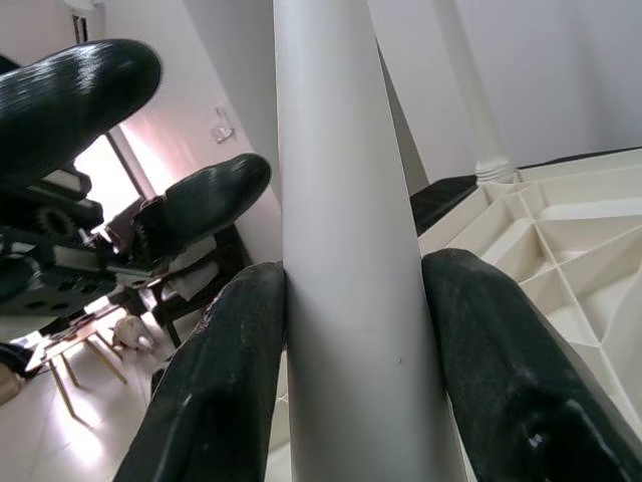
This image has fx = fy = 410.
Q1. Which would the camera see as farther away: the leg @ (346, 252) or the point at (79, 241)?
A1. The point at (79, 241)

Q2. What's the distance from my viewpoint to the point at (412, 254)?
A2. Approx. 9.0 centimeters

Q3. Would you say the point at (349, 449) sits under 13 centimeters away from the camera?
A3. Yes

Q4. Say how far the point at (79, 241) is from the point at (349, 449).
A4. Approx. 14.3 centimeters

